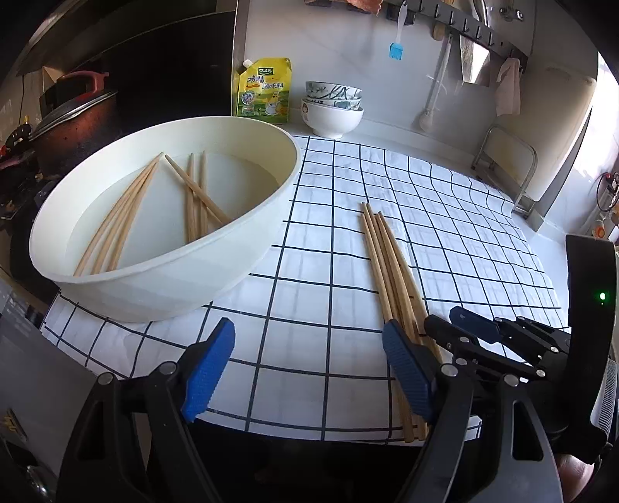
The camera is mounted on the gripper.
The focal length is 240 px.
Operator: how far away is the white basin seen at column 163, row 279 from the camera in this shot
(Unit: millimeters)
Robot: 109 millimeters
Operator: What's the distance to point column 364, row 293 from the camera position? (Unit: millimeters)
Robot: 200 millimeters
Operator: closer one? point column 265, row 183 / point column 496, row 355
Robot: Point column 496, row 355
